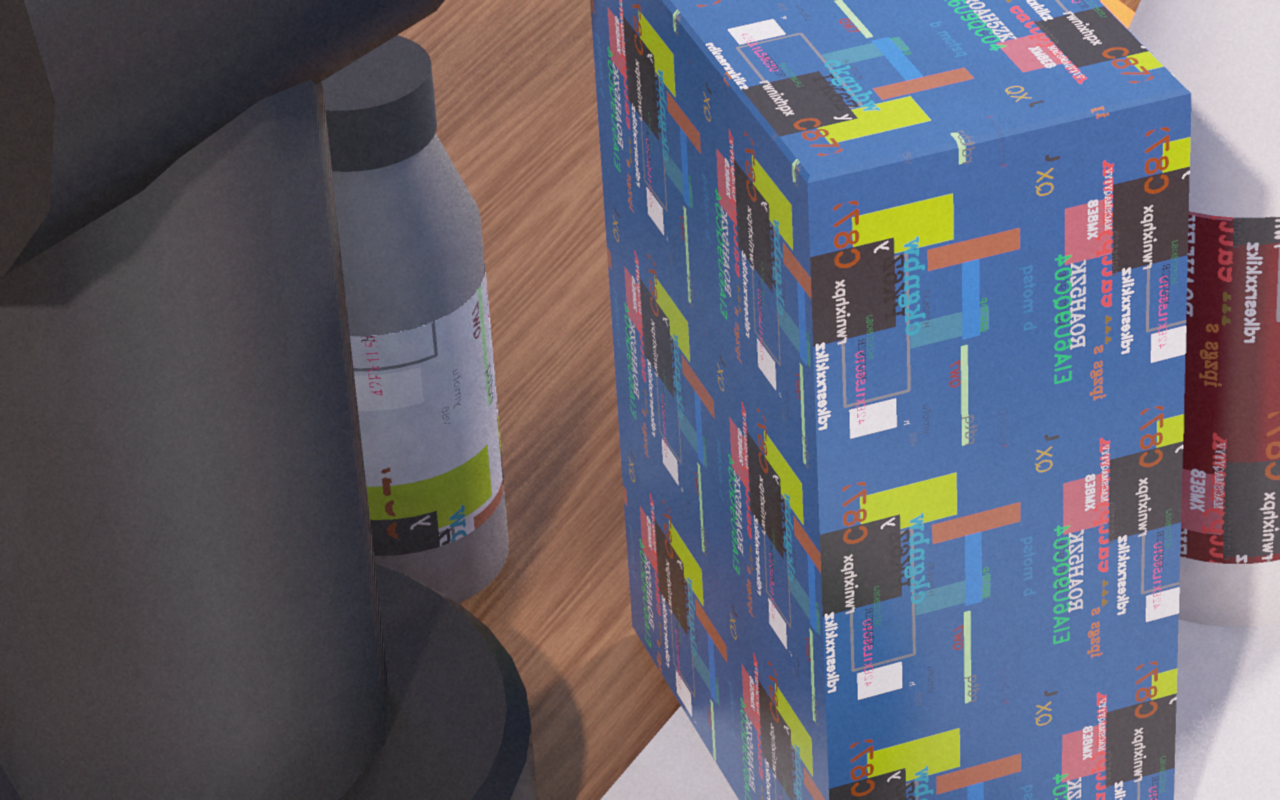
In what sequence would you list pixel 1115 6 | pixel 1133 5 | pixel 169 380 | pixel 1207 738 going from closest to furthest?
pixel 169 380 < pixel 1207 738 < pixel 1115 6 < pixel 1133 5

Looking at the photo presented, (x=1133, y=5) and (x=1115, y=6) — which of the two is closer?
(x=1115, y=6)

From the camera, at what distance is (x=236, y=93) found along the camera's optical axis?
61.7cm

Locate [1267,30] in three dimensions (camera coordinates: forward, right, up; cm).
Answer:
(72.6, 11.0, 6.5)

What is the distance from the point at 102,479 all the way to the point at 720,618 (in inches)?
5.19

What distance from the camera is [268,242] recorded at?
644 millimetres

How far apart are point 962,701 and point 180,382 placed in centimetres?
14.6

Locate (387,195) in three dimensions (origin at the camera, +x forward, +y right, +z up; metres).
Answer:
(0.763, -0.047, 0.038)

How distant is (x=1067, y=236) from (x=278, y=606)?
143 mm

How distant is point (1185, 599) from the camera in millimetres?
790

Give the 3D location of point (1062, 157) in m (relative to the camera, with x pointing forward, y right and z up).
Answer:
(0.645, 0.066, 0.038)

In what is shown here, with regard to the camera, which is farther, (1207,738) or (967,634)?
(1207,738)

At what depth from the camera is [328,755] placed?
2.298 feet

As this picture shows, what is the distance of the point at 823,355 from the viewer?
649mm

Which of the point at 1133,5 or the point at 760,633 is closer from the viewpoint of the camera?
the point at 760,633

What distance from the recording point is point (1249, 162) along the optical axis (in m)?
0.733

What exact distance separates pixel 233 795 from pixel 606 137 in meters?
0.135

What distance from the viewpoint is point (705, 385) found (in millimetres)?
711

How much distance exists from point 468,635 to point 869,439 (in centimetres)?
11.3

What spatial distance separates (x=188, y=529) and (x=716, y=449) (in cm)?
10.1

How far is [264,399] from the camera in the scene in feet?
2.156

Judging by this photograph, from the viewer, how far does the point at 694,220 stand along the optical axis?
693mm

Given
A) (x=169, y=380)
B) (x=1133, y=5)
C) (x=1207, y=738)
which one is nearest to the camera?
(x=169, y=380)
